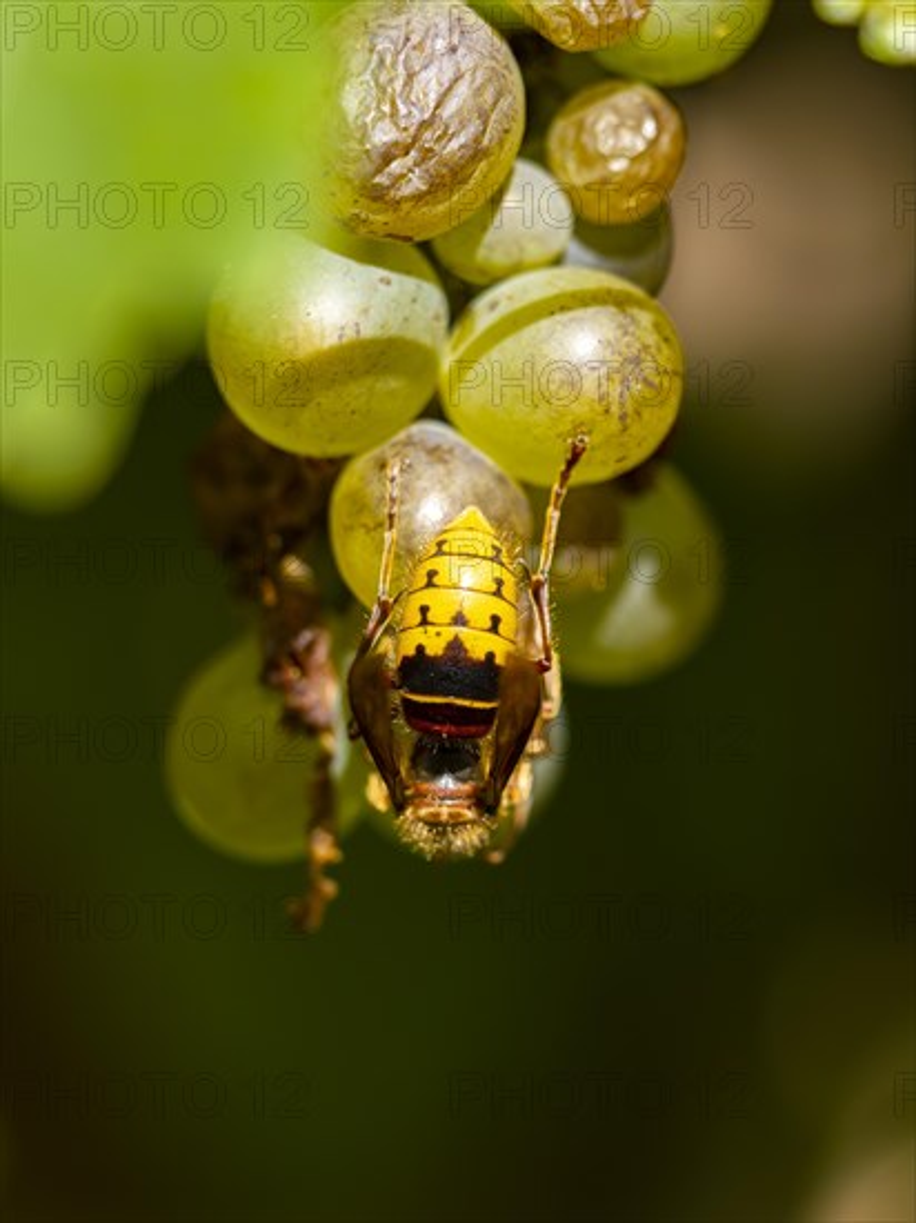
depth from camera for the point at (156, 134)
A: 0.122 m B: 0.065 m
A
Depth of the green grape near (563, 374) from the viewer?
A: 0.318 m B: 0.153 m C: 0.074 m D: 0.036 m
B
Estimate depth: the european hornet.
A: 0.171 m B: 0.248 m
A
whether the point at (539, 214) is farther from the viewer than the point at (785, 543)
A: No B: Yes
A
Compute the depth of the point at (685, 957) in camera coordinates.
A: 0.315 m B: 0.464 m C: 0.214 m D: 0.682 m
C
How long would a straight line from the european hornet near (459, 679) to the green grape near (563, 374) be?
0.026 m
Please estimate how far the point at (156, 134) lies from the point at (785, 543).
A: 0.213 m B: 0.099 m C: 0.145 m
B
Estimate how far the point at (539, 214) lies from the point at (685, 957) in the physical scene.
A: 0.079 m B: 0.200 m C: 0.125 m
A
